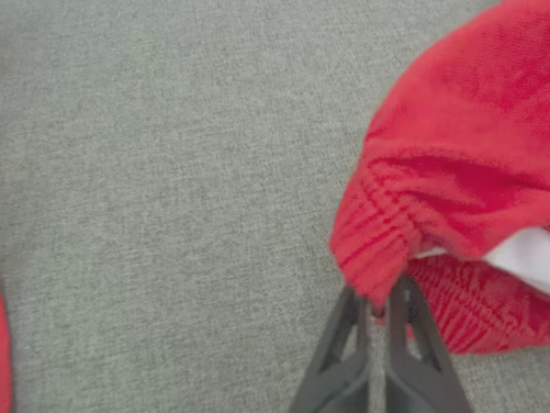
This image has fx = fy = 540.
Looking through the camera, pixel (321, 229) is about 16.0 centimetres away.
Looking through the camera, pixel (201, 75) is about 21.3 centimetres away.
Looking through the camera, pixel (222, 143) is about 18.8 centimetres away.
